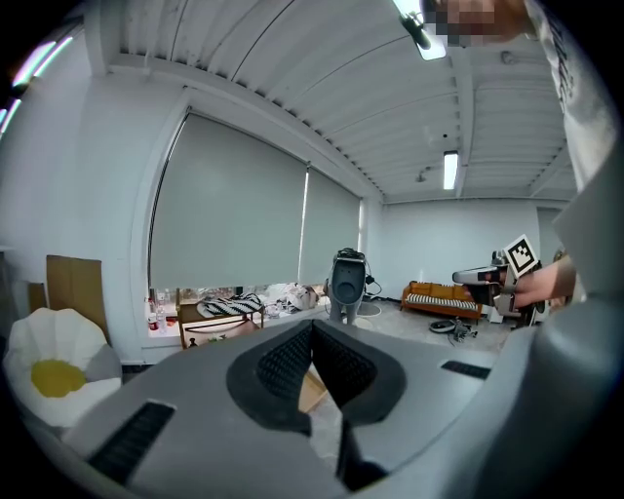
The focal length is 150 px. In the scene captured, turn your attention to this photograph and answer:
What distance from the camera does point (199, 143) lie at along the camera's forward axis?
1057mm

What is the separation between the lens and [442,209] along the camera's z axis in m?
2.78

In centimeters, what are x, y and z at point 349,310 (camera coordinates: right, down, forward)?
(39.6, 61.3, 139.1)

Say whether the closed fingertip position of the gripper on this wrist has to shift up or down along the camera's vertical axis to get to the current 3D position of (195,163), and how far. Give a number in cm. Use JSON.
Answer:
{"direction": "up", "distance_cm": 88.0}

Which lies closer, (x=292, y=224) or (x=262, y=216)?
(x=262, y=216)

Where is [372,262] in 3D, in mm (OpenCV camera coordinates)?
(1507, 313, 3362)

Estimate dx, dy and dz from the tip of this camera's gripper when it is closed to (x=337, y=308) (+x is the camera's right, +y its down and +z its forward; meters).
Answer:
(0.271, 0.539, 1.297)

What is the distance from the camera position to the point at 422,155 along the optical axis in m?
1.78

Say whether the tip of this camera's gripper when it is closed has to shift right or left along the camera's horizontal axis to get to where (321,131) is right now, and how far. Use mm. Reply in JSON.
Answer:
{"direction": "right", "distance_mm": 149}

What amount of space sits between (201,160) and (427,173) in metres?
3.57

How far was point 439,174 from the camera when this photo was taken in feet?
6.96

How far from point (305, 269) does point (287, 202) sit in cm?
98.3

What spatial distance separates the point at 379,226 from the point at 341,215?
58.62 inches

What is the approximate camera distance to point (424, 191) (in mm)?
2915

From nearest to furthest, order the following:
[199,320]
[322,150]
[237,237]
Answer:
[199,320] → [237,237] → [322,150]

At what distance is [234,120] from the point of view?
1.20 m

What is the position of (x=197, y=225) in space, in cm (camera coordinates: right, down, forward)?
(-104.4, -22.4, 116.2)

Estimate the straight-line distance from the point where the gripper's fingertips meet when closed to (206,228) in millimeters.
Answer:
1509

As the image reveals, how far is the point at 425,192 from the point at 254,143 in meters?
3.78

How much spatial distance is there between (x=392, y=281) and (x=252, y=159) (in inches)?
156.75

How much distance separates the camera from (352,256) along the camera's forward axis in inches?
53.24

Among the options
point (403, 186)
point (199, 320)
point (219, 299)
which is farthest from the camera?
point (403, 186)

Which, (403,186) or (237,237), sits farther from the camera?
(403,186)

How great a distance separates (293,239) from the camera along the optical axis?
1969 mm

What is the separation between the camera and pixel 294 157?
1.88m

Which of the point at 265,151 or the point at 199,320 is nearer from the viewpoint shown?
the point at 199,320

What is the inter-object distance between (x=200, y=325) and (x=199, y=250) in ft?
2.28
